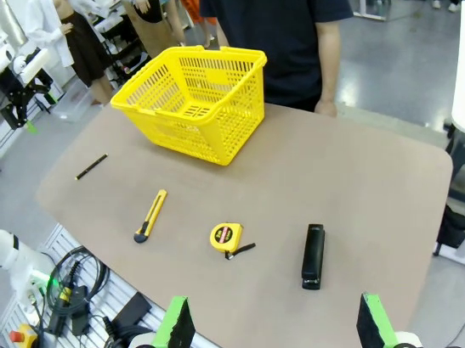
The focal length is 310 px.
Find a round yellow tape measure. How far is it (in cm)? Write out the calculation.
Location: (225, 234)
Edge pixels: (222, 223), (237, 253)
Size in pixels = sqrt((237 - 222)^2 + (253 - 223)^2) = 34 px
Physical size: about 6.9 cm
Distance = focal length * physical size / size in pixels = 310 * 6.9 / 34 = 62.9 cm
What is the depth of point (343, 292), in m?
0.529
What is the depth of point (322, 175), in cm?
67.2
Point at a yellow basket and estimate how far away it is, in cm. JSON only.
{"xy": [195, 100], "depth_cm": 89.2}
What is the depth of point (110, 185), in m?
0.793
